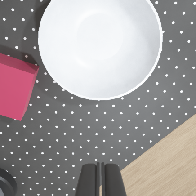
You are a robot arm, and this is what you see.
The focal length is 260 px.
What is the depth gap between the gripper fingertips and the block, along the approach direction only in inches?
around 9.2 inches

Which way in the onboard image, up or down, gets the tool pointing at the bowl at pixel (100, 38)?
up

Is the block to your left, gripper-wise? (Y/N)
Y

how far ahead of the gripper tips is the bowl along its axis
[inches]
around 10.5 inches

